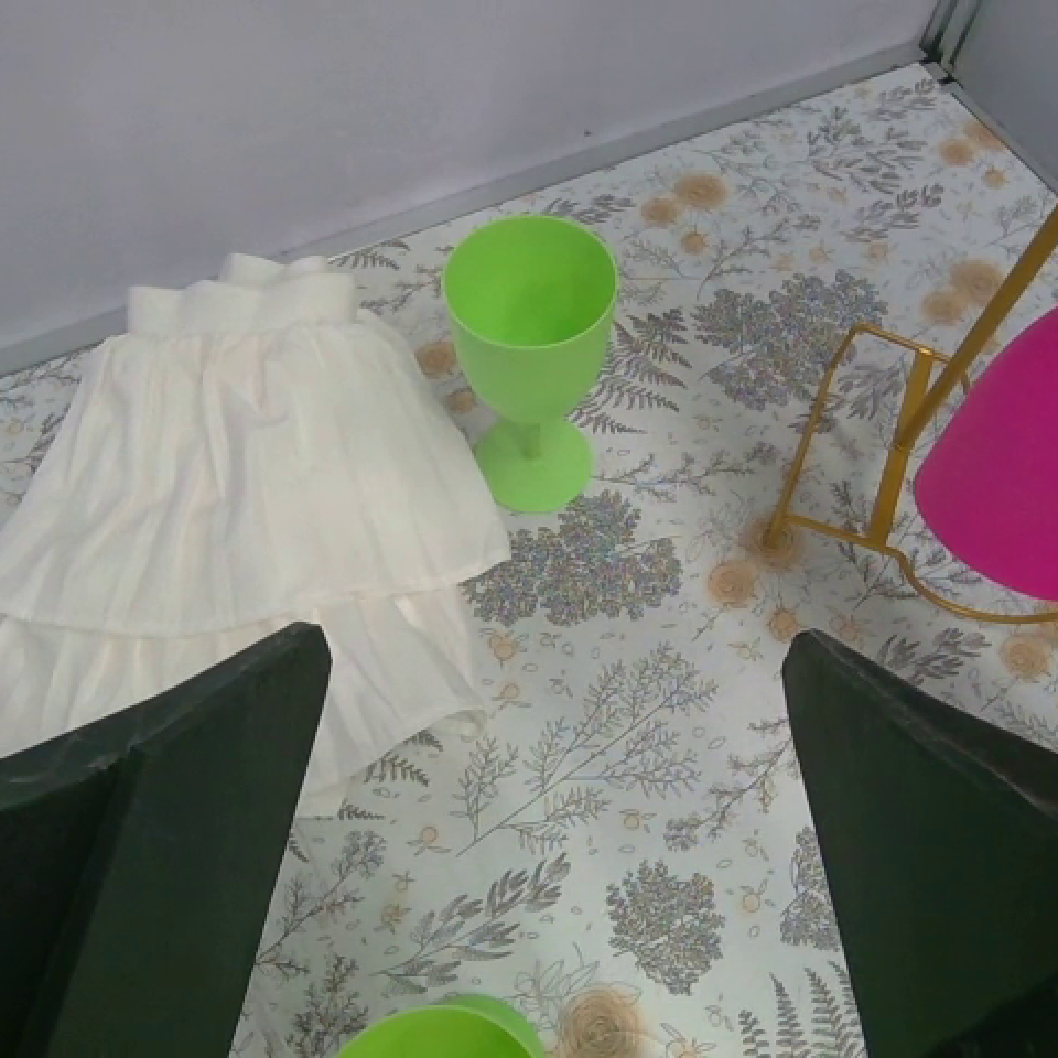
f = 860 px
<question>I'd like to know the width of the lime green goblet at (530, 281).
[A] 44 mm
[B] 110 mm
[C] 69 mm</question>
<answer>[C]</answer>
<question>Distance of the white cloth at (256, 472) from the lens?
[A] 101 mm
[B] 474 mm
[C] 219 mm</question>
<answer>[B]</answer>
<question>From where this photo was taken, how far away is the lime green goblet at (530, 281)?
[A] 446 mm
[B] 259 mm</question>
<answer>[A]</answer>
